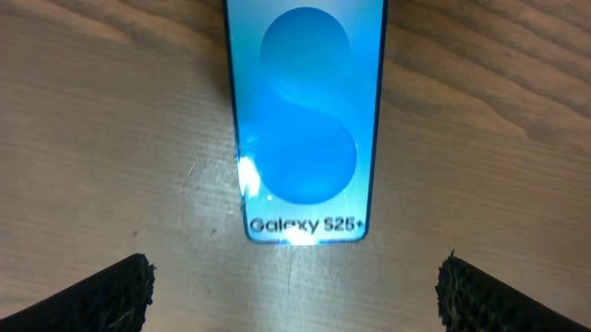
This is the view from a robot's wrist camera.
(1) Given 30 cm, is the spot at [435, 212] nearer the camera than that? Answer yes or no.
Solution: Yes.
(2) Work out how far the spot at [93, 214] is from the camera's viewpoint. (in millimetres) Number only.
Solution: 185
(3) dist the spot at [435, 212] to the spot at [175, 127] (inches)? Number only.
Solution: 6.5
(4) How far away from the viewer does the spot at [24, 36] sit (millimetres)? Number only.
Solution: 146
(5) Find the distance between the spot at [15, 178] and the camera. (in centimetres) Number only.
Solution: 17.4
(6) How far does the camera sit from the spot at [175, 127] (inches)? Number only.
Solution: 6.5
